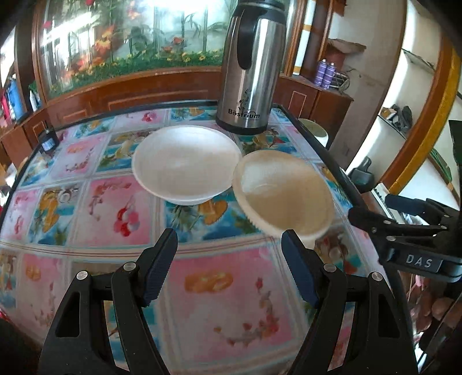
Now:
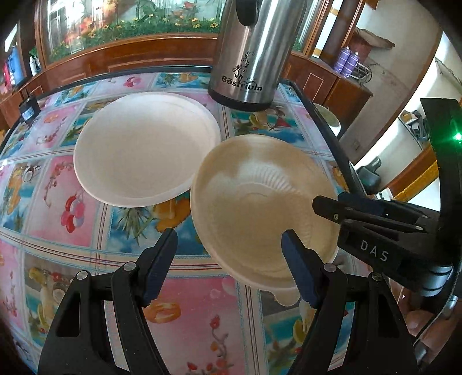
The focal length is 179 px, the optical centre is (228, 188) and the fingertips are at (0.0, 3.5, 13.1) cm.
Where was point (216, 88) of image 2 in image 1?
[223, 119]
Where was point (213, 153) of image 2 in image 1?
[239, 166]
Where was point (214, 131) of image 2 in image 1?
[236, 151]
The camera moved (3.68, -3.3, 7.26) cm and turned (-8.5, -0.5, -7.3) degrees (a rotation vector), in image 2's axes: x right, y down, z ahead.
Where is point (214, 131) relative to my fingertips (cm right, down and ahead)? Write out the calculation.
In image 1: (236, 151)
Lens distortion: small
Corrected for the turn = (236, 151) rotated by (8.5, 0.5, 7.3) degrees = (245, 124)
Shift in x = 245 − 214 = 31 px
Pixels from centre = 245 − 228 = 17 px
Depth = (focal length × move right − pixels from centre × move ahead) / shift = (179 × 3.68 − 17 × 7.26) / 31 = (658.72 − 123.42) / 31 = 535.3 / 31 = 17.3 cm
Right of the camera ≈ -1.5 cm
Down from the camera ≈ -5.8 cm
Offset = (right, down, depth) − fingertips = (-1.5, -5.8, 17.3) − (0.0, 3.5, 13.1) = (-1.5, -9.3, 4.2) cm
Is that point where the fingertips would close? no
